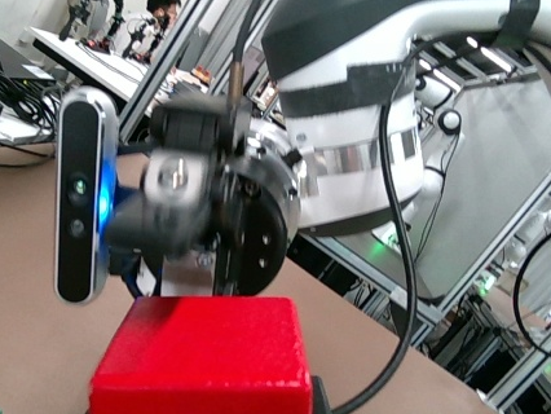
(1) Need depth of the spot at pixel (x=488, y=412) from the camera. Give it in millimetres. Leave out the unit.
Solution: 1223
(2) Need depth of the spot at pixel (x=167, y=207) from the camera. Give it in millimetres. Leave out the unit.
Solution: 172
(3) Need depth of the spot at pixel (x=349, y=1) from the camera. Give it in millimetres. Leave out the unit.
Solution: 335
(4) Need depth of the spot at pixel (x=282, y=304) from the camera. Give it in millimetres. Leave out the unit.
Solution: 143
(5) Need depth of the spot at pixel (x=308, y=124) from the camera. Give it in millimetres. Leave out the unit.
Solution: 351
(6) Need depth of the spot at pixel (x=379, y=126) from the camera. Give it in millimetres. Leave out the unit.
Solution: 344
